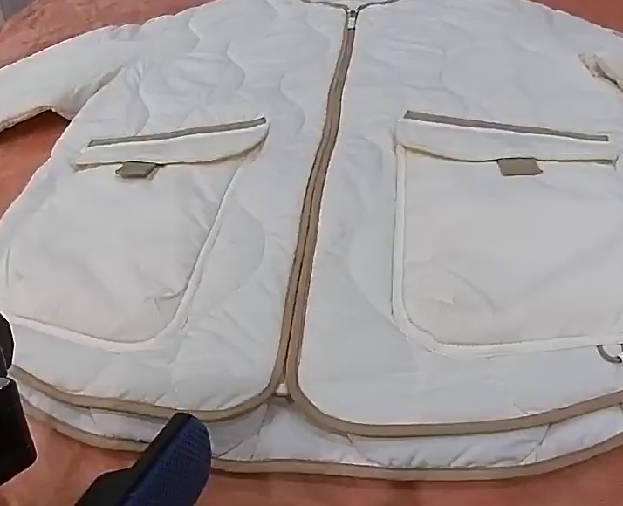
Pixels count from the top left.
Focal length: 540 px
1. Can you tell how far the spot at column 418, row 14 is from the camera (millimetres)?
523 mm
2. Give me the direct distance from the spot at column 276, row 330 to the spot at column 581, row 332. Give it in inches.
6 in
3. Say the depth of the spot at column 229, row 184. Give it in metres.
0.35 m
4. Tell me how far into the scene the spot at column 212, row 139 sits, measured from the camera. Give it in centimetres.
39 cm
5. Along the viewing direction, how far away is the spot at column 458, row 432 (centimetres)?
22 cm
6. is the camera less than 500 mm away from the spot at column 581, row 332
yes
